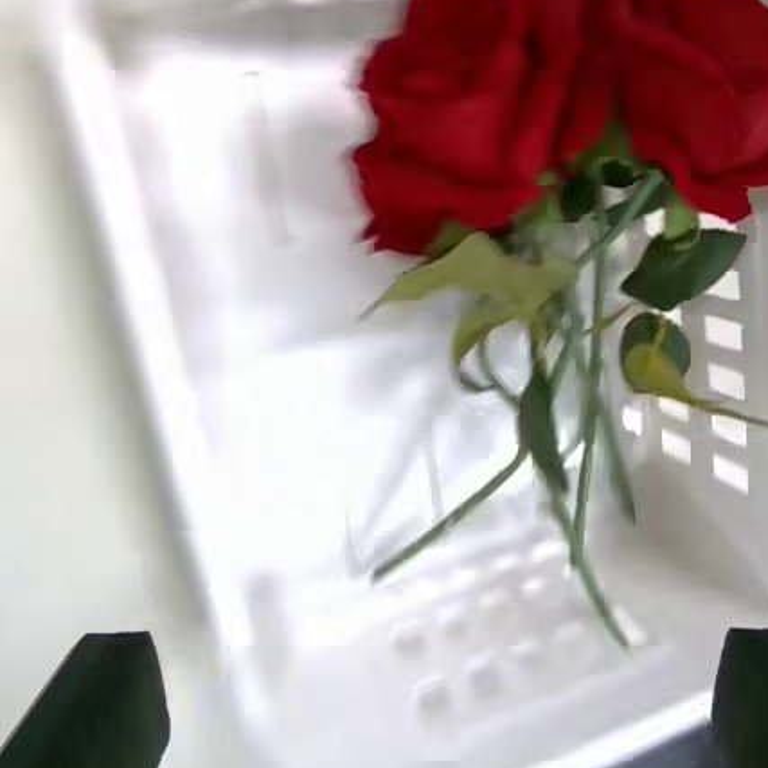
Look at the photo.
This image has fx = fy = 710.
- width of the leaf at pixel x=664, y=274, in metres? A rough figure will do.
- Approximately 0.03 m.
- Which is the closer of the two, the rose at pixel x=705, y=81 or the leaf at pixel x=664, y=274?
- The rose.
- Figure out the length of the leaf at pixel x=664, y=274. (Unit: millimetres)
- Approximately 40 mm.
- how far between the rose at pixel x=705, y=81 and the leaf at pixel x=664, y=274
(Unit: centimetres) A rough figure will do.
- Approximately 8 cm.
